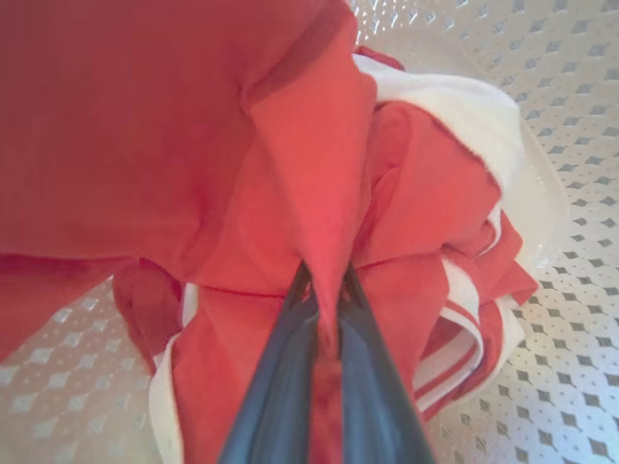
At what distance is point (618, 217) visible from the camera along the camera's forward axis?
0.130 m

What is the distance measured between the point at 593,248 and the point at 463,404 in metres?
0.109

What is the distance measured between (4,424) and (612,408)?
24.8 centimetres

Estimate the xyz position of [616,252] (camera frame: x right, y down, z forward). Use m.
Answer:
(0.146, 0.010, 0.135)

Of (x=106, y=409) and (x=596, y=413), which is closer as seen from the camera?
(x=596, y=413)

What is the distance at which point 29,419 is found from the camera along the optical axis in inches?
5.51

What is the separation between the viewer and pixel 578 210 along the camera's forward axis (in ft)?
0.496

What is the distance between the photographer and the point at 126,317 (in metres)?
0.206

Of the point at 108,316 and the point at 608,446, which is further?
the point at 108,316

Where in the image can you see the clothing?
[120,129]

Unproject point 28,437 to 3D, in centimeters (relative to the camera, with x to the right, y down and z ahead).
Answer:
(-11.8, 8.6, 13.6)

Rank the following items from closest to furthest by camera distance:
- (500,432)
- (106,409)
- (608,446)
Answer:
(608,446), (500,432), (106,409)

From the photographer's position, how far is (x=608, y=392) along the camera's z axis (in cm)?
12.1

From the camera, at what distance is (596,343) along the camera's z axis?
0.136m

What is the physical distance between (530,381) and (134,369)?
21.9cm

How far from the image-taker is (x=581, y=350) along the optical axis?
0.461 ft

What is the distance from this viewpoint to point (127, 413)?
17.8 centimetres

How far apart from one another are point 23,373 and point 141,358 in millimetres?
63
